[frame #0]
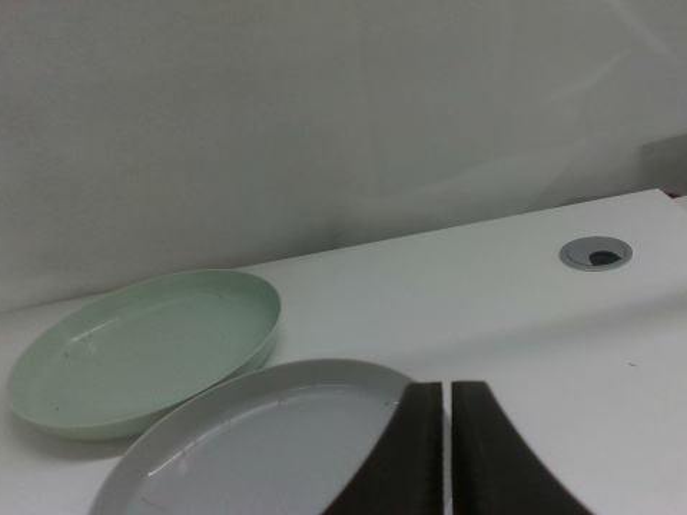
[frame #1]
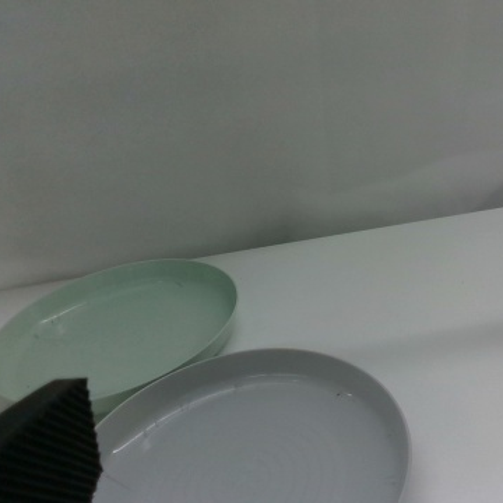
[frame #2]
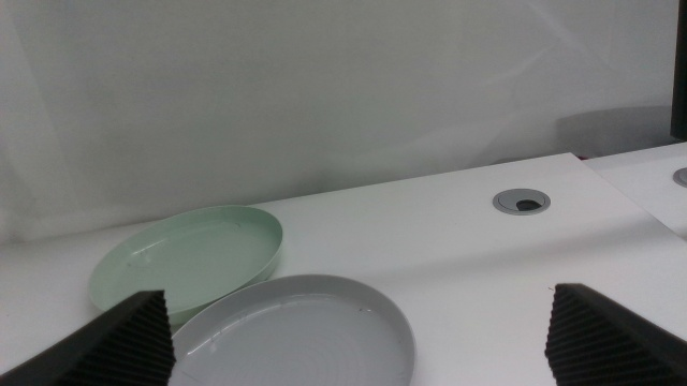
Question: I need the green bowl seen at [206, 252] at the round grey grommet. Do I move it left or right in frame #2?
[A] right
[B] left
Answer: A

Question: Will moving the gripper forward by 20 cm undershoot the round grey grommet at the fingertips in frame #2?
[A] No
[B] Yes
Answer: B

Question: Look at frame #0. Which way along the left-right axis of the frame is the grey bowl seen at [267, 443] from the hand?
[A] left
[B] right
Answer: A

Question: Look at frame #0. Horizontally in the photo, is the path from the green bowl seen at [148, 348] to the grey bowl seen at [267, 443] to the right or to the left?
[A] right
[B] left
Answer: A

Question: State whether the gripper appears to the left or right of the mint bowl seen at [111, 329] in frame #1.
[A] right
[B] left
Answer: A

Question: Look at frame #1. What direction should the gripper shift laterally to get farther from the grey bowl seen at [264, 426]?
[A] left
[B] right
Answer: B

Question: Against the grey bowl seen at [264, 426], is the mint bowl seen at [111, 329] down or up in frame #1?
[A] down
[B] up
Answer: B

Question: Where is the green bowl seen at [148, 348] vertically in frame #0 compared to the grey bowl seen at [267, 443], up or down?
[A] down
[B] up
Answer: B

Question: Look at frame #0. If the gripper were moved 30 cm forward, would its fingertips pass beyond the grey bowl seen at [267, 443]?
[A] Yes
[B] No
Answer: A

